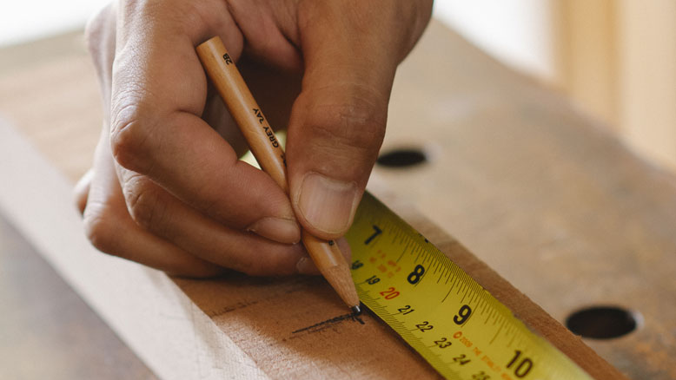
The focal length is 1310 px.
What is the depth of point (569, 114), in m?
0.489
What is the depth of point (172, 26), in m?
0.337
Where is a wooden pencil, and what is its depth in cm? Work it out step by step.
Pixel: (272, 159)
Edge pixels: (204, 42), (355, 312)
Span in pixels = √((355 - 204)² + (312 - 42)²) = 309 px
True span ≈ 8.0 cm
Distance from the camera = focal length × true span / span in pixels = 1310 × 8.0 / 309 = 33.9 cm
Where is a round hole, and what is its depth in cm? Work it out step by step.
Pixel: (601, 322)
Edge pixels: (566, 323), (637, 322)
Span in pixels = √((637 - 566)² + (323 - 322)²) = 71 px
True span ≈ 2.1 cm
Distance from the camera = focal length × true span / span in pixels = 1310 × 2.1 / 71 = 38.7 cm
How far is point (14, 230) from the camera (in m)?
0.462
